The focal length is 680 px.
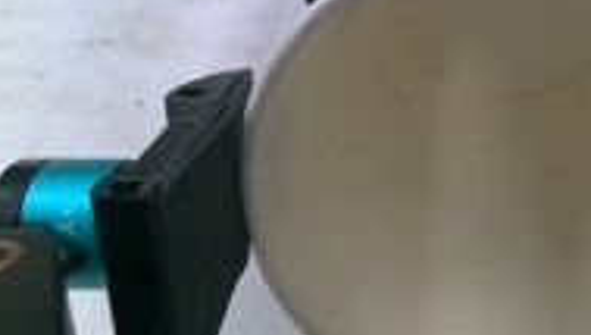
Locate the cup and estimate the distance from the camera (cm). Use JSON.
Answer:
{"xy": [495, 189], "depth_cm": 13.0}

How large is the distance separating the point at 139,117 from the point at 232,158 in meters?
0.149

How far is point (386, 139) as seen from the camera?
0.435ft

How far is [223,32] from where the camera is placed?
0.779 ft

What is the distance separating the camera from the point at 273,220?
0.320 feet

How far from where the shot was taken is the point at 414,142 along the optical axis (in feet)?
0.457

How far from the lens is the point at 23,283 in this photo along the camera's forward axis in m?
0.071

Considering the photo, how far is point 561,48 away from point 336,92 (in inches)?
2.43

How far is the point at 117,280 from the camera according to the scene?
0.079 metres

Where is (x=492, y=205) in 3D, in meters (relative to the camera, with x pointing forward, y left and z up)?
(0.127, -0.038, -0.007)

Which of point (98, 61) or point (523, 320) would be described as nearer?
point (523, 320)

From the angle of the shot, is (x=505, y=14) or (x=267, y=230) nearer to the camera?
(x=267, y=230)

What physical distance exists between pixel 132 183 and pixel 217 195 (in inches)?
0.56

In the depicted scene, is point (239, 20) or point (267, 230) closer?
point (267, 230)

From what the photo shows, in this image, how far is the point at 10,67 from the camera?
250 mm

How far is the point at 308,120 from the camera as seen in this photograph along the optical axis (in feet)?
0.344

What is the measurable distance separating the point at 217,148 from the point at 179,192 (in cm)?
1.1

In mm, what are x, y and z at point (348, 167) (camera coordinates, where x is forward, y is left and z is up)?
(117, -9, 0)
